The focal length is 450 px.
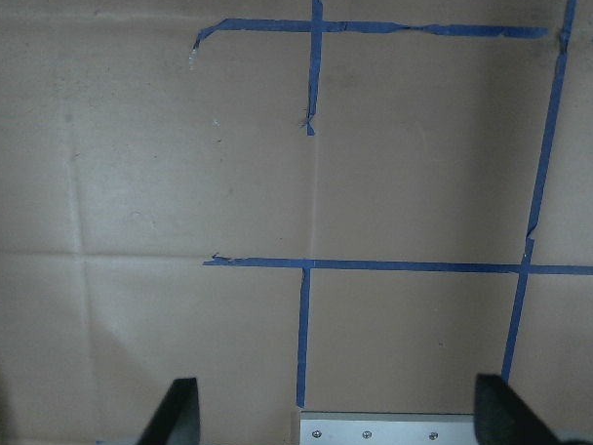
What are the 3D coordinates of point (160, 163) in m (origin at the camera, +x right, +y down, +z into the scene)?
(-0.139, -0.060, 0.465)

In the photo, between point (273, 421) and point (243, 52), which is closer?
point (243, 52)

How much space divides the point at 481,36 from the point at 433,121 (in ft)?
0.290

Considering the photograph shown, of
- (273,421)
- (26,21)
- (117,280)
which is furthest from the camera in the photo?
(273,421)

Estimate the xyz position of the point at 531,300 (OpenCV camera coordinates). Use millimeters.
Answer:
(262, 87, 504)

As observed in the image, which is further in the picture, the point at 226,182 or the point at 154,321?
the point at 154,321

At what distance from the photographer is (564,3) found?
0.420 m

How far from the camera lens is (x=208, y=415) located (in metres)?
0.550

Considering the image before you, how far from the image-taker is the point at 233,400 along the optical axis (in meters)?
0.544

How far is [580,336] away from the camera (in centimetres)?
51.6

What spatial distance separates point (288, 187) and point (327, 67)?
0.407 feet

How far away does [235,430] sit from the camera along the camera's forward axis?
55.6cm

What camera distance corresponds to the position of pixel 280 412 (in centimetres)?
54.8

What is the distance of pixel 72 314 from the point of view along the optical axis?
0.513 meters

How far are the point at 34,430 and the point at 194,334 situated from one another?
0.247 m

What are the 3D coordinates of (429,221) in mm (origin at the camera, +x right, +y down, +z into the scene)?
(141, -2, 480)

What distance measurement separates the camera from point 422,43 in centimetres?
43.1

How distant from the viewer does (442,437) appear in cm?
54.8

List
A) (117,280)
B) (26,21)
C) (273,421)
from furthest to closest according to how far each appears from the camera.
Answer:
1. (273,421)
2. (117,280)
3. (26,21)

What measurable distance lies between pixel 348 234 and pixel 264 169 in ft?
0.370

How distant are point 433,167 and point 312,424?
1.093ft

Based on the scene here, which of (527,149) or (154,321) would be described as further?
(154,321)

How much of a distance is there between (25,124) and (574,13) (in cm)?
54.3
